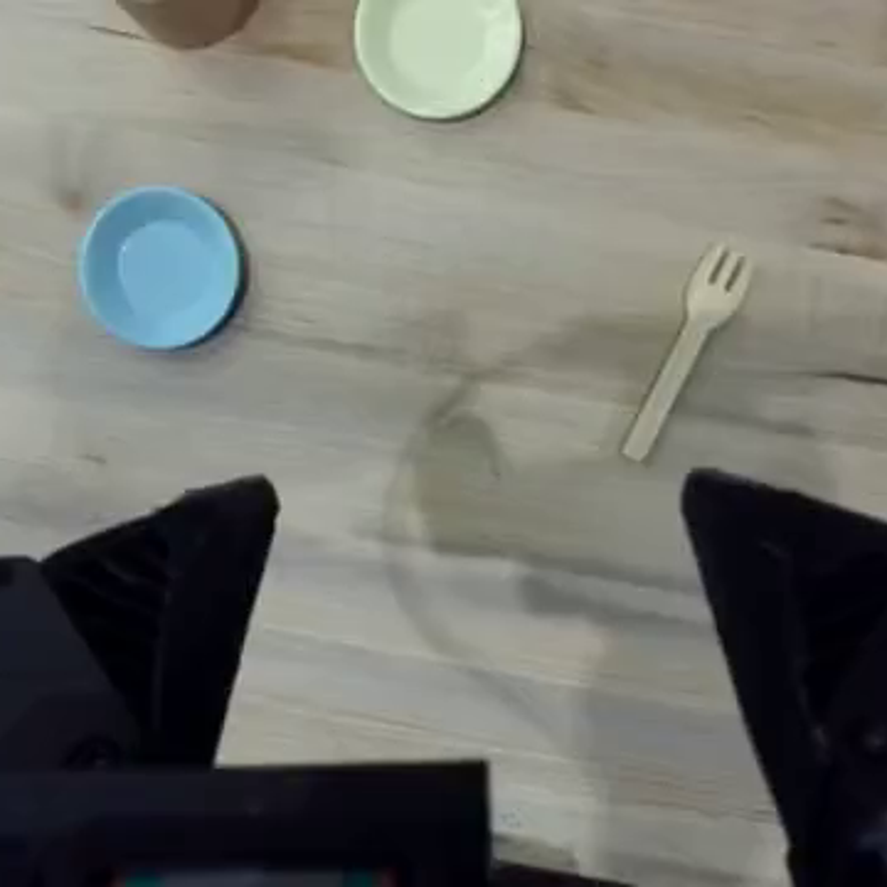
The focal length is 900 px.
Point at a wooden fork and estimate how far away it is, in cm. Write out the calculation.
Location: (683, 353)
Edges: (631, 460), (735, 250)
Apparent size = √((735 − 631)² + (460 − 250)²) = 234 px
True size ≈ 11.4 cm
Depth = focal length × true size / apparent size = 900 × 11.4 / 234 = 43.8 cm
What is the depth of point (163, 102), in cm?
44.3
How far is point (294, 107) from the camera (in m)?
0.442
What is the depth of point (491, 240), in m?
0.443
